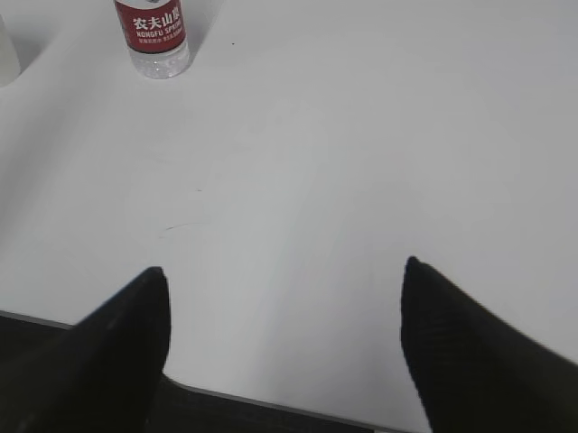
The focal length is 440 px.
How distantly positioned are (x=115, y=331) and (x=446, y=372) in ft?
0.223

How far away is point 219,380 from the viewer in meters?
0.305

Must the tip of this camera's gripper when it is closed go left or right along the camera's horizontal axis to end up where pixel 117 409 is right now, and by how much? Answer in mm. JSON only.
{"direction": "left", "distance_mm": 33}

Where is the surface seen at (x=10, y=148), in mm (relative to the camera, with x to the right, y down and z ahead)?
(-266, -49, 423)

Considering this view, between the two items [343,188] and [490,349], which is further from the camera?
[343,188]

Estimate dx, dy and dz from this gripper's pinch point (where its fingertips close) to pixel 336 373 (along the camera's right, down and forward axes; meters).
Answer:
(0.032, 0.095, 0.187)

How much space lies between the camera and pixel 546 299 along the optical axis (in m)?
0.341

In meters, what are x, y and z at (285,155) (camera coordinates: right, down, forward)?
(-0.005, -0.043, 0.421)

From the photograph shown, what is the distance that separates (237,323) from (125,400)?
0.795 ft

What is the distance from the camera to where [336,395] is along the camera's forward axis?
30.0 centimetres

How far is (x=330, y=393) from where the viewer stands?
300 mm

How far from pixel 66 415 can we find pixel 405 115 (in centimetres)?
43.3

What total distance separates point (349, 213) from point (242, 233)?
9.4cm

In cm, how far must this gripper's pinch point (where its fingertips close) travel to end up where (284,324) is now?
21.6

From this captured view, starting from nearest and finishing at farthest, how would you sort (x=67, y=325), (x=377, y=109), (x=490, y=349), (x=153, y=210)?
1. (x=490, y=349)
2. (x=67, y=325)
3. (x=153, y=210)
4. (x=377, y=109)

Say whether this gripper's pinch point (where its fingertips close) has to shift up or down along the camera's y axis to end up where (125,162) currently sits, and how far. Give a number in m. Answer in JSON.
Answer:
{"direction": "up", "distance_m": 0.060}

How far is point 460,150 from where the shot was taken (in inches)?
16.82

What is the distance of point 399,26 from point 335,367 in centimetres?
41.4

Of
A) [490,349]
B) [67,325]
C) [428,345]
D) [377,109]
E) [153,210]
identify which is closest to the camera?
[490,349]

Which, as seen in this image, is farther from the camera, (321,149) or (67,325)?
(321,149)

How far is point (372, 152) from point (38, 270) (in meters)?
0.303

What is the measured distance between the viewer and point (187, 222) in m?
0.377

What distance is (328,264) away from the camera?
0.355m

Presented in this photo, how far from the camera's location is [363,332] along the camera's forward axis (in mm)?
324

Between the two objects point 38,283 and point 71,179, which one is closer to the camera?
point 38,283

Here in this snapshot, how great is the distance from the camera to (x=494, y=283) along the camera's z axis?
34.8 cm

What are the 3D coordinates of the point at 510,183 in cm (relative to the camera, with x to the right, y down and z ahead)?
(19.9, -1.5, 40.5)
